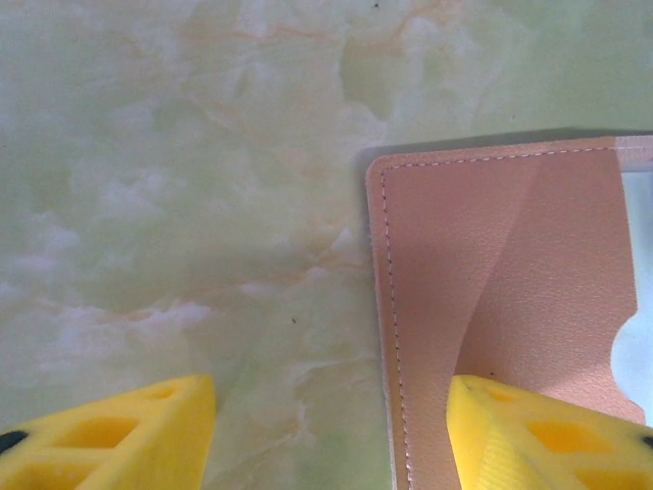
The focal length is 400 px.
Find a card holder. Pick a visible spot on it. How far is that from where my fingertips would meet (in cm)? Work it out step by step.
Where the fingertips would meet: pixel (331, 370), depth ≈ 9.5 cm
Card holder: pixel (502, 242), depth ≈ 9.7 cm
Ahead = object depth - fingertip depth = 9.7 - 9.5 = 0.2 cm
Right of the fingertips ≈ 4.2 cm
Down from the fingertips ≈ -3.0 cm
Straight-line distance = sqrt(ahead^2 + right^2 + down^2) = sqrt(0.2^2 + 4.2^2 + (-3.0)^2) = 5.2 cm
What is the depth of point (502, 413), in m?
0.07
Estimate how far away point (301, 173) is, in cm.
9.7
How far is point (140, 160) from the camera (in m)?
0.10
